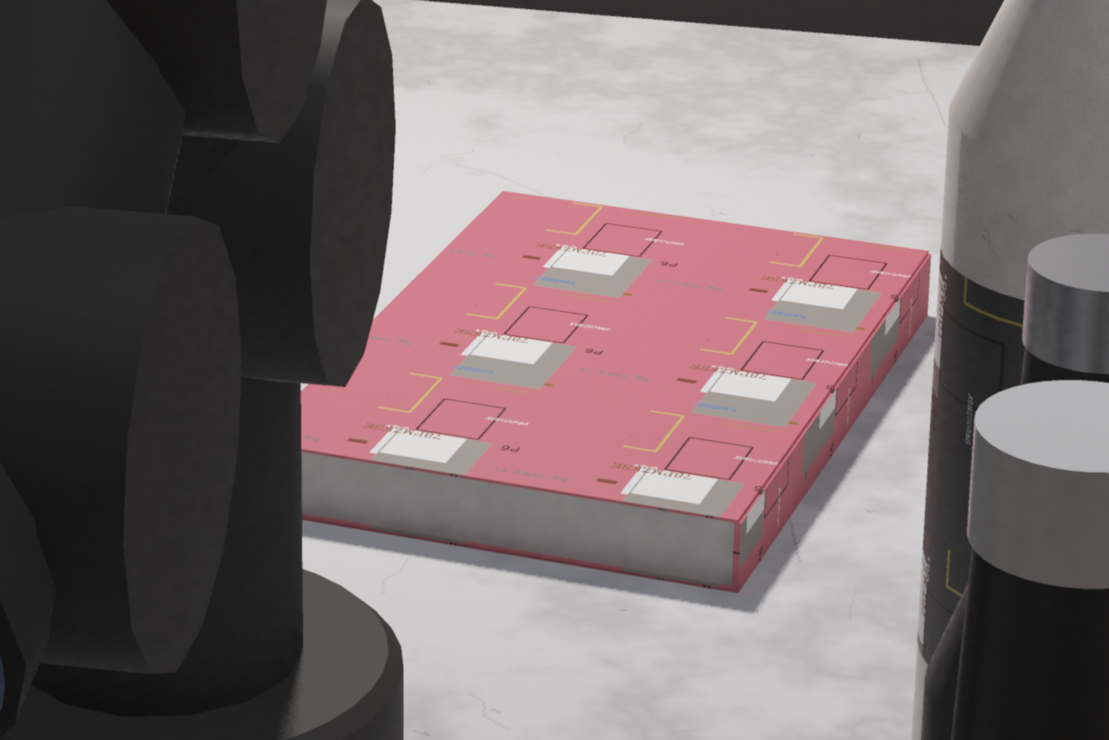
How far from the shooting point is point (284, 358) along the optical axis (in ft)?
3.196

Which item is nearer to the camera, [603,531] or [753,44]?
[603,531]

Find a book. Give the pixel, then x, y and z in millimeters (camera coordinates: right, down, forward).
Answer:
(611, 388), at (17, 6, 1242)

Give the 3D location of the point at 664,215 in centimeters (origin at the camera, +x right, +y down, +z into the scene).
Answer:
(3.7, -5.2, 137.6)

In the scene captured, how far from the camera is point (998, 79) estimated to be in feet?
3.204

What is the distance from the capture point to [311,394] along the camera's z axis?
48.59 inches

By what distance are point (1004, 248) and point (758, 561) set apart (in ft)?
0.748

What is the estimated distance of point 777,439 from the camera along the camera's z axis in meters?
1.210

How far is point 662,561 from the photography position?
117.4 centimetres

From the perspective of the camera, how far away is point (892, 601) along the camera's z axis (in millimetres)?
1165

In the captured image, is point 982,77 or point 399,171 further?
point 399,171

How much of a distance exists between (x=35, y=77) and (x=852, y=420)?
0.476 metres

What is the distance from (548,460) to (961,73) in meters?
0.446

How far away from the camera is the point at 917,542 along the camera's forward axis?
3.940ft

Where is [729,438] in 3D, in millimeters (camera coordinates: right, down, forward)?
(52, 20, 1210)

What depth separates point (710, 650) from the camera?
113.5 cm

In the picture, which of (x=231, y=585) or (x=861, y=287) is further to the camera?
(x=861, y=287)

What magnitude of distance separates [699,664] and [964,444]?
5.84 inches
